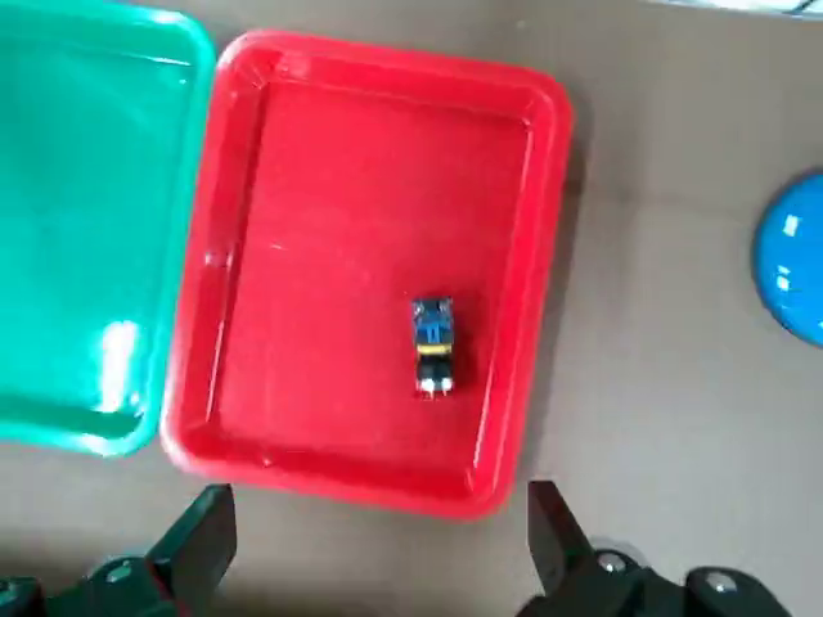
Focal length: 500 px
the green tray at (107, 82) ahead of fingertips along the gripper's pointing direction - 26.2 centimetres
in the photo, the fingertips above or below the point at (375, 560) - above
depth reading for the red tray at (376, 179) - 39.0 centimetres
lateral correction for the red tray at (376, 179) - left
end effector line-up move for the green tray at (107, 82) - 23.6 centimetres to the left; 20.7 centimetres up
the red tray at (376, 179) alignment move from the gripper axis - 2.1 centimetres to the left; 13.0 centimetres up
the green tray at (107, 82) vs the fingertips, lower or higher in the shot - higher
